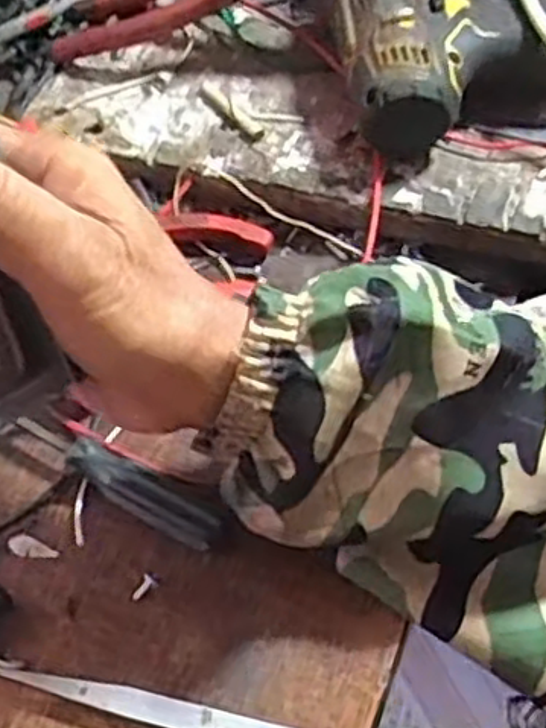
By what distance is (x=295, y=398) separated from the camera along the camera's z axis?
0.989 ft

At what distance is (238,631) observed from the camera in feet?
1.192

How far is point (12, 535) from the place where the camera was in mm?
396

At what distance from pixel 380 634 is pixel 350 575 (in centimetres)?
2.6

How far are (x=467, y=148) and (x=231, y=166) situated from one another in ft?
0.401

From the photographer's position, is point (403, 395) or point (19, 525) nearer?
point (403, 395)

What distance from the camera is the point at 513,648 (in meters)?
0.348

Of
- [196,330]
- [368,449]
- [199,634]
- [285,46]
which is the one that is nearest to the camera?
[196,330]

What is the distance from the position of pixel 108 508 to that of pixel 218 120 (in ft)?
0.730

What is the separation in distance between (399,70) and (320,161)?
0.066 m

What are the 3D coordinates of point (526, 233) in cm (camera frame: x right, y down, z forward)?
(12.2, -6.3, 43.3)

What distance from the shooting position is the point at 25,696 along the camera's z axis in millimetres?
353

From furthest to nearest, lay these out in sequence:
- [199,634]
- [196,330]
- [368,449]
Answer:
[199,634]
[368,449]
[196,330]

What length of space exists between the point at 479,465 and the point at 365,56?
22.2 cm

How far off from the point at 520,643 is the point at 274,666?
9.7 centimetres

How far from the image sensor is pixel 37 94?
21.02 inches

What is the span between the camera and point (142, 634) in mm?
365

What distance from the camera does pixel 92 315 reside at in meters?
0.279

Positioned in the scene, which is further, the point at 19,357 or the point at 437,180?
the point at 437,180

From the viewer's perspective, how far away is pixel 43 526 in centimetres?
39.6

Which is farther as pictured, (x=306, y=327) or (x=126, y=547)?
(x=126, y=547)

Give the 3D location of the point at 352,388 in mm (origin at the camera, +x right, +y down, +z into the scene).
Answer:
(26, 8, 301)

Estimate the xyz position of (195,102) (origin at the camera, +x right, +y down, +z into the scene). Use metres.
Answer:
(-0.042, -0.145, 0.511)
